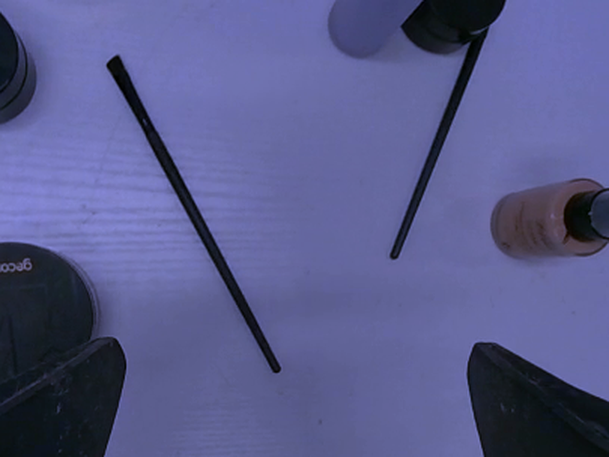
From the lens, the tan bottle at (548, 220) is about 26.6 cm away.
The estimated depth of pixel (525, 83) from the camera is 32.1 cm.
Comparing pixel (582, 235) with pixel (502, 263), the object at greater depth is pixel (502, 263).
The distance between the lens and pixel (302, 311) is 28.4 cm.
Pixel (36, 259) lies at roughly 23.5 cm from the camera.
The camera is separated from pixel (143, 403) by 26.4 cm.
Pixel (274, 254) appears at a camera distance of 28.3 cm.
